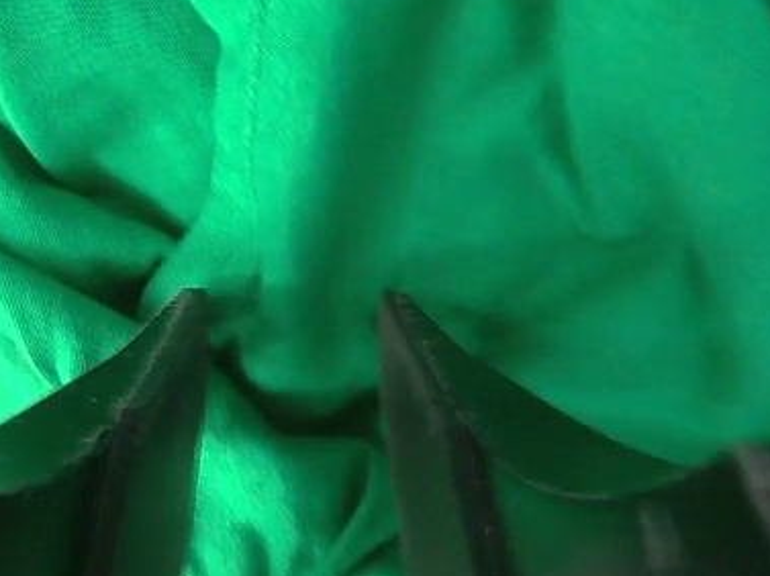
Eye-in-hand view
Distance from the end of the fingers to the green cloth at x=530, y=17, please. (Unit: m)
0.068
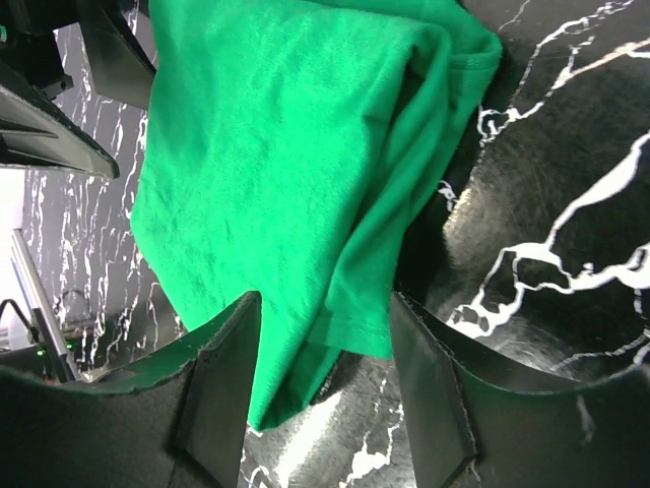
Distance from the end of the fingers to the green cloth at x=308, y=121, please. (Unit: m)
0.078
